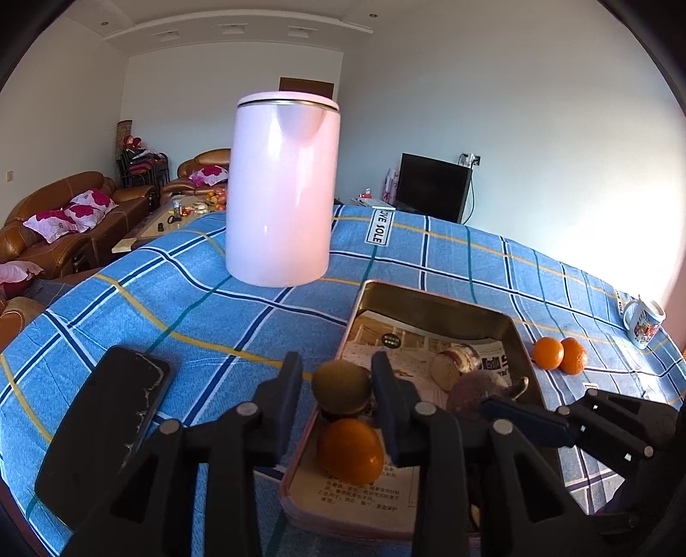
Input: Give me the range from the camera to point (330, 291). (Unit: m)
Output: 0.301 m
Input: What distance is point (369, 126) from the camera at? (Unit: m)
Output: 2.687 m
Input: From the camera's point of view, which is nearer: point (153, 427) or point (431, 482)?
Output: Point (431, 482)
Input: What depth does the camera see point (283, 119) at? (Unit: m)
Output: 0.205 m
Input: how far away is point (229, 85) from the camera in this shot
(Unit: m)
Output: 2.782 m
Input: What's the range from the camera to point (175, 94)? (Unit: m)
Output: 2.515 m
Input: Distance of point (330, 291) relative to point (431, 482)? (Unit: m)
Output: 0.259 m
